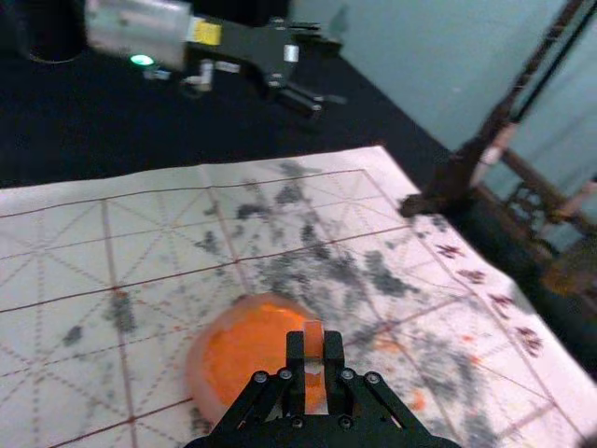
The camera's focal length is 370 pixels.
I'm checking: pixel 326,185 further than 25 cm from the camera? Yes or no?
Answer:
yes
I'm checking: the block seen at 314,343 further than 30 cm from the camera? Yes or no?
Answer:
no
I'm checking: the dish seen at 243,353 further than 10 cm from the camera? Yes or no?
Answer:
yes
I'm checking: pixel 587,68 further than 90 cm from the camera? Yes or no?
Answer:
no
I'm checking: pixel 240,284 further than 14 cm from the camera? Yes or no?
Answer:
yes
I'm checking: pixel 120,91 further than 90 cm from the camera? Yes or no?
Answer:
no
